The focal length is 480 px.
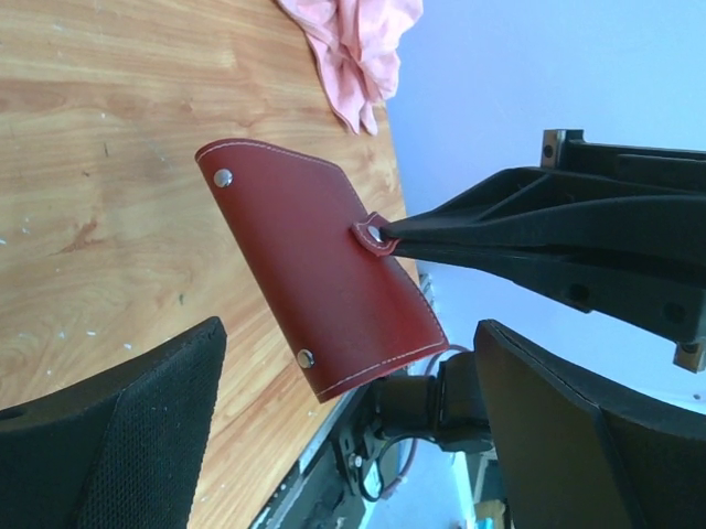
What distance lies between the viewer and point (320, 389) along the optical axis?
0.543 ft

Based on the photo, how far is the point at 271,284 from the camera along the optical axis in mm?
173

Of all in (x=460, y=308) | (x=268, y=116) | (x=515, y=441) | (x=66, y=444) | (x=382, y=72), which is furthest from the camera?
(x=460, y=308)

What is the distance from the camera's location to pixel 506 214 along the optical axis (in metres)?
0.204

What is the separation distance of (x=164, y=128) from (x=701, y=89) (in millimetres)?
617

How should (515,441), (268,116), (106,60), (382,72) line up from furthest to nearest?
1. (382,72)
2. (268,116)
3. (106,60)
4. (515,441)

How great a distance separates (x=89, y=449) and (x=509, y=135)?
2.215 ft

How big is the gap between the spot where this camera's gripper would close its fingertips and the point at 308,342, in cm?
2.6

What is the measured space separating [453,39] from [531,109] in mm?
142

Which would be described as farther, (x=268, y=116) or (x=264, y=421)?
(x=268, y=116)

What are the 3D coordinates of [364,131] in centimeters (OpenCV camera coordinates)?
(1.4, -15.7, 56.7)

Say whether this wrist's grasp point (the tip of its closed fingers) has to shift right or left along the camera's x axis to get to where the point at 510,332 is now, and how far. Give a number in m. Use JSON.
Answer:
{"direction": "right", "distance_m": 0.043}

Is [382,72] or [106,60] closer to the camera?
[106,60]

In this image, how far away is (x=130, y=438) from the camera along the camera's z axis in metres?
0.085

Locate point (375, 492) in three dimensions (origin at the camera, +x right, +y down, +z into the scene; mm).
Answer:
(23, 230, 476)

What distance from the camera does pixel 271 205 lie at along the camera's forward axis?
0.589ft

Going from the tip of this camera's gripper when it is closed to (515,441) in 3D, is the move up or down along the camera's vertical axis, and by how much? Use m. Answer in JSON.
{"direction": "down", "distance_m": 0.021}

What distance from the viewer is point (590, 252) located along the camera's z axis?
0.180 meters

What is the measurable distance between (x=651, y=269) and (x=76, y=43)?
26.6cm

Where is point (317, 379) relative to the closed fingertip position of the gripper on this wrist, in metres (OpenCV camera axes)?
(-0.012, 0.020, 0.017)

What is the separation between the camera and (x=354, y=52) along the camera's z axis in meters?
0.468

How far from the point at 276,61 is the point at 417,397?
0.332 metres

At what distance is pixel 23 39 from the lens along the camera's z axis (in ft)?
0.661

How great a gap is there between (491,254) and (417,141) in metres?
0.549

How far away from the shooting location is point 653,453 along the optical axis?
6.0 centimetres

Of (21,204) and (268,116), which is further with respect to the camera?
(268,116)

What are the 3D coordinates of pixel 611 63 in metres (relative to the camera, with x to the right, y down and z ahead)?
(0.323, -0.251, 0.592)
